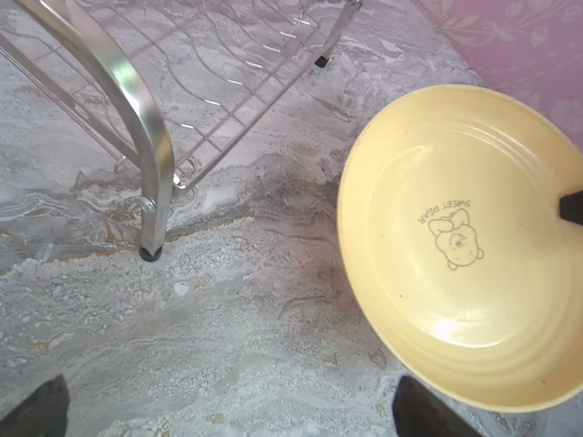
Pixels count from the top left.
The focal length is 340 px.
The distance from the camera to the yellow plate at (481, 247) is 27.4 cm.
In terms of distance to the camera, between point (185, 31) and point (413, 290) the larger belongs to point (185, 31).
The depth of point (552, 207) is 29.1 cm.
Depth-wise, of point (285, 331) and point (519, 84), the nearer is point (285, 331).
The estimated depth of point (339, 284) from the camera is 30.5 cm.
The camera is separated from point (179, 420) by 20.8 cm.
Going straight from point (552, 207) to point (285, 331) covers 21.7 cm.
